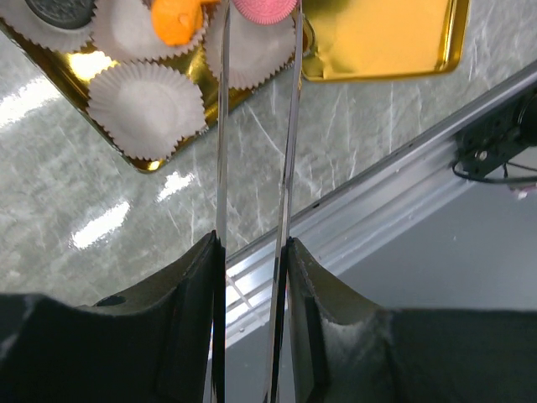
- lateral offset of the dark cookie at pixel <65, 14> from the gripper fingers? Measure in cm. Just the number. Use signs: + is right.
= -13.7
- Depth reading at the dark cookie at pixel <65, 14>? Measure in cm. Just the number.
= 22.7
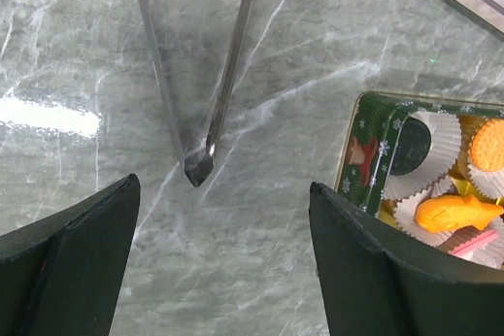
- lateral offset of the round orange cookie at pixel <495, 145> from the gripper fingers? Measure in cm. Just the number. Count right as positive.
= +21.5
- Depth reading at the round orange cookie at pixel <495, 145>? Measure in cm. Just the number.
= 30.8
